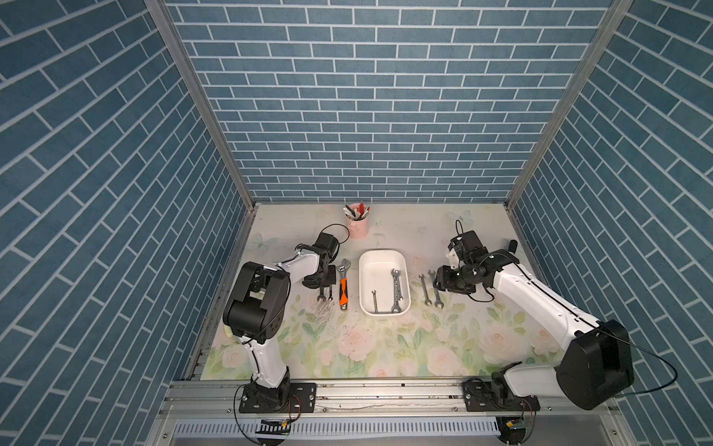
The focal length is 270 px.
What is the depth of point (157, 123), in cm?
72.6
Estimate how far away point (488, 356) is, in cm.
82.4
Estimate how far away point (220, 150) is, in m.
1.022
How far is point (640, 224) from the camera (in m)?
0.673
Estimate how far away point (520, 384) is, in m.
0.610
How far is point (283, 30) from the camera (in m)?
0.763
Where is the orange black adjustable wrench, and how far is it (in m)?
(345, 264), 1.019 m
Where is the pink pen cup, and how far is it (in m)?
(355, 229), 1.045 m
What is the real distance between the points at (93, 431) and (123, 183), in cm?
161.8
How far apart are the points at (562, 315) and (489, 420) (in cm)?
44.4
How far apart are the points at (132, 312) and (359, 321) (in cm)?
59.1
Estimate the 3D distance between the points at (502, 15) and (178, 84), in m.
0.938
